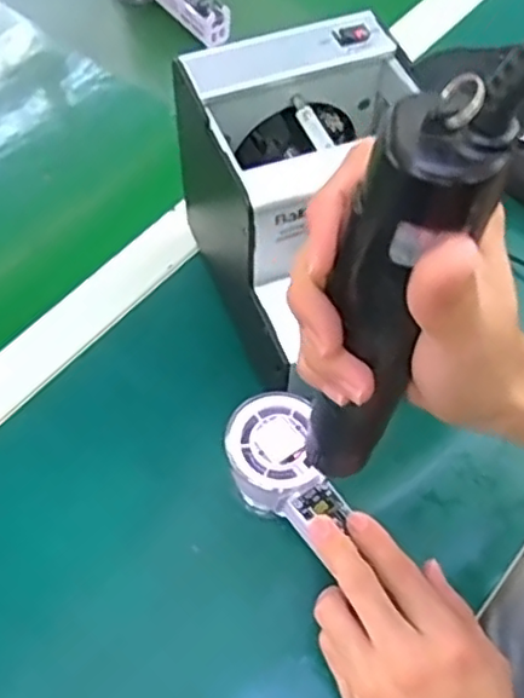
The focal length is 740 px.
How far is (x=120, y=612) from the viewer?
0.407 metres

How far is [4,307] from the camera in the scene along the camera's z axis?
615 mm

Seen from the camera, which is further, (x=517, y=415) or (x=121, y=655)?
(x=121, y=655)

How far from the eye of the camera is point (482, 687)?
1.085 ft

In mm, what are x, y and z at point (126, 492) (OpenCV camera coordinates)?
(-83, 88, 444)

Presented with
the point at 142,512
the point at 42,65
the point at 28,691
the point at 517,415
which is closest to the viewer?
the point at 517,415

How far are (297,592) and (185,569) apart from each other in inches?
2.59

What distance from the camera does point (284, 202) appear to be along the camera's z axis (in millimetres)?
381

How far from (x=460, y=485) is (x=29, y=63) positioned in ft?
1.744

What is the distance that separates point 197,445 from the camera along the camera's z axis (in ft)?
1.497

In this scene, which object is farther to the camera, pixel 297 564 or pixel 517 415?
pixel 297 564

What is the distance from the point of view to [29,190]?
605 millimetres

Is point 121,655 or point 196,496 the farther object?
point 196,496

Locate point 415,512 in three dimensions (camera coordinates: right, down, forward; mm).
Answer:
(94, 100, 445)

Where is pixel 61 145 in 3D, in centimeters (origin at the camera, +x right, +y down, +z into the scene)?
(-16.6, -16.6, 62.9)

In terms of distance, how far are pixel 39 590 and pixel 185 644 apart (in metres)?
0.090

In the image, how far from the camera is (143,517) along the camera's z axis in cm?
43.6

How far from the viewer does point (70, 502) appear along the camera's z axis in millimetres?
442

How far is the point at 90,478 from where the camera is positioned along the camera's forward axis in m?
0.450

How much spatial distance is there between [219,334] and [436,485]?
17.3 centimetres

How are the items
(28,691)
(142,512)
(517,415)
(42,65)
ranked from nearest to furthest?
(517,415)
(28,691)
(142,512)
(42,65)

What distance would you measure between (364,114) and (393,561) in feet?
0.904

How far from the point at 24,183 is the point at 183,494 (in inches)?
12.21
